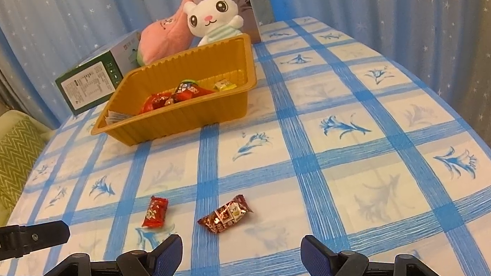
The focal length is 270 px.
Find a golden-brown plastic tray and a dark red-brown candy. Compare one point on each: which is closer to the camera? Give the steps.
Golden-brown plastic tray: pixel (186, 111), depth ≈ 36.3 cm
Dark red-brown candy: pixel (225, 214), depth ≈ 25.6 cm
Comparison: 25.6 < 36.3
Closer: dark red-brown candy
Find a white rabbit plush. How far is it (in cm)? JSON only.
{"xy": [214, 17], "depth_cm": 50.4}
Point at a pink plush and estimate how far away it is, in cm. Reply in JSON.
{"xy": [163, 38], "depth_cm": 59.5}
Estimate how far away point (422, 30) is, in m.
0.653
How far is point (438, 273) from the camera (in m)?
0.163
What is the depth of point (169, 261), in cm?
10.7
